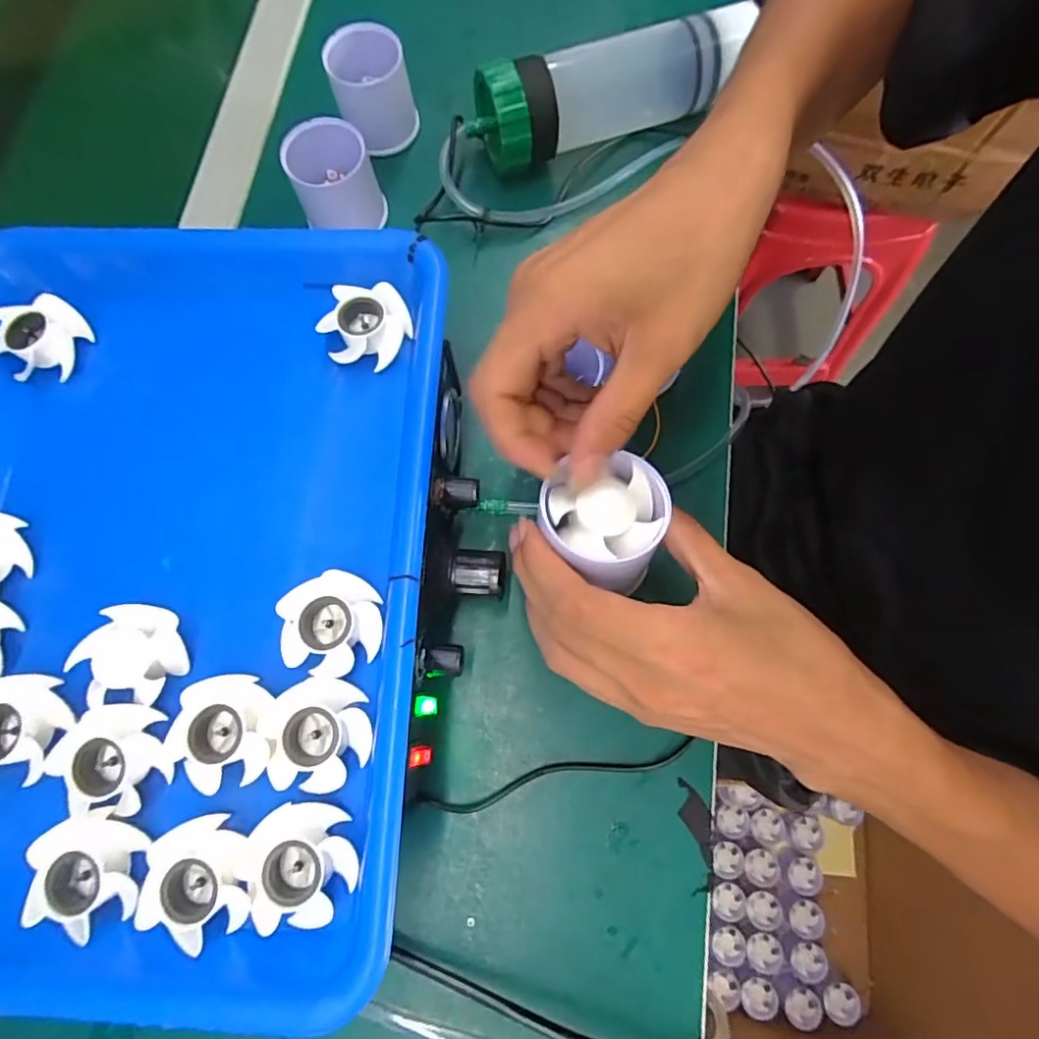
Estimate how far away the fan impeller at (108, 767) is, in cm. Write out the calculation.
Edge pixels: (44, 765), (173, 765)
Actual size: about 5.3 cm
Apparent size = 173 - 44 = 129 px
Focal length: about 550 px
Distance = focal length * actual size / apparent size = 550 * 5.3 / 129 = 22.6 cm
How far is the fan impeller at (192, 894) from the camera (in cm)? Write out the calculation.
Edge pixels: (196, 818), (195, 957)
Actual size: about 5.5 cm
Apparent size = sqrt((196 - 195)^2 + (957 - 818)^2) = 139 px
Distance = focal length * actual size / apparent size = 550 * 5.5 / 139 = 21.8 cm
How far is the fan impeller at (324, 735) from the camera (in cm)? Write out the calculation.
Edge pixels: (317, 677), (317, 795)
Actual size: about 4.9 cm
Apparent size = 795 - 677 = 118 px
Distance = focal length * actual size / apparent size = 550 * 4.9 / 118 = 22.8 cm
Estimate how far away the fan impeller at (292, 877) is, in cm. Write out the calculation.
Edge pixels: (300, 802), (301, 930)
Actual size: about 5.0 cm
Apparent size = sqrt((301 - 300)^2 + (930 - 802)^2) = 128 px
Distance = focal length * actual size / apparent size = 550 * 5.0 / 128 = 21.5 cm
